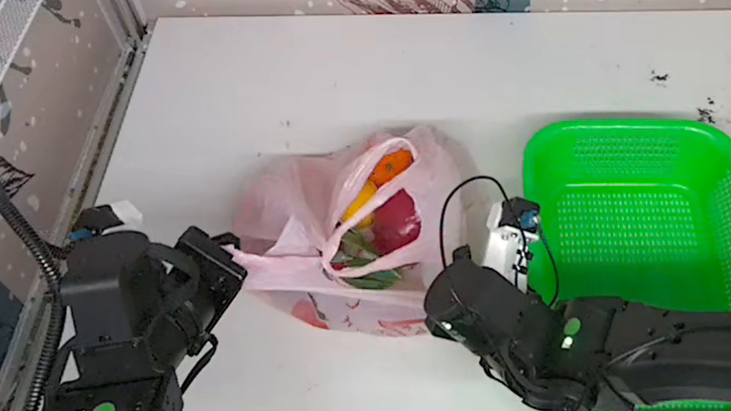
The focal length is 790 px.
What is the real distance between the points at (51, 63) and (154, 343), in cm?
62.3
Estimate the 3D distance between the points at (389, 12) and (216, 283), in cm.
68.3
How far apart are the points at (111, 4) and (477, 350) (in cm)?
88.1
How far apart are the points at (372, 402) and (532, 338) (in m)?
0.320
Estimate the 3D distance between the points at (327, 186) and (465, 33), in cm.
43.3
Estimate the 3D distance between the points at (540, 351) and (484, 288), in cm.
7.4
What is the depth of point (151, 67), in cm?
121.8
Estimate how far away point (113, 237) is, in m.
0.602
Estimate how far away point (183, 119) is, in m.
1.126
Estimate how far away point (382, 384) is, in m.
0.886
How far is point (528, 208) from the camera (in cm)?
76.4
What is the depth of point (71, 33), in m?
1.148
